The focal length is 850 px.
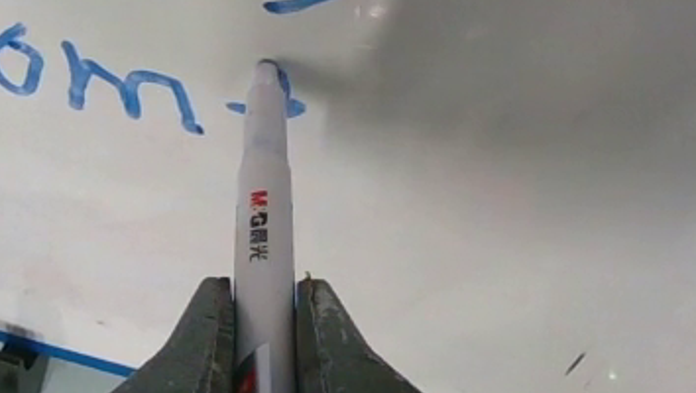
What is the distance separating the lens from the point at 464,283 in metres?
0.21

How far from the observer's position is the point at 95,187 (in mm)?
216

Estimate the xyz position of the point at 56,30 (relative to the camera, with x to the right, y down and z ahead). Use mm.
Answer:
(-65, -37, 183)

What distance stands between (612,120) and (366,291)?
0.265 ft

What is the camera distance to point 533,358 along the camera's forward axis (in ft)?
0.74

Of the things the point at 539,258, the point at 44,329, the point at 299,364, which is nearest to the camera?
the point at 299,364

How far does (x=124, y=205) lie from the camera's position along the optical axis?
0.22m

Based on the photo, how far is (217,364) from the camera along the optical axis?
0.331 ft

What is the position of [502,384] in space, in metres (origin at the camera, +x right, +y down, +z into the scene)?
(0.042, 0.052, 0.238)

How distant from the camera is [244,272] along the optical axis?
0.13m

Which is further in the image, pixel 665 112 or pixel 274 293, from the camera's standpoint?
pixel 665 112

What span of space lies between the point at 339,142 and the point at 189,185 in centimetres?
4.3

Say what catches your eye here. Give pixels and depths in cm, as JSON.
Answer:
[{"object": "whiteboard", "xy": [653, 99], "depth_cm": 16.5}, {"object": "slim white marker", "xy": [260, 185], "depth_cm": 14.4}]

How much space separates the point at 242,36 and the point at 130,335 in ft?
0.41

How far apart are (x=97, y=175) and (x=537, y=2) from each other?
118 mm

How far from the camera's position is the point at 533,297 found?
0.21 meters

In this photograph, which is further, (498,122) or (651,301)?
(651,301)

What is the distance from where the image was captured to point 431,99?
17.5 centimetres
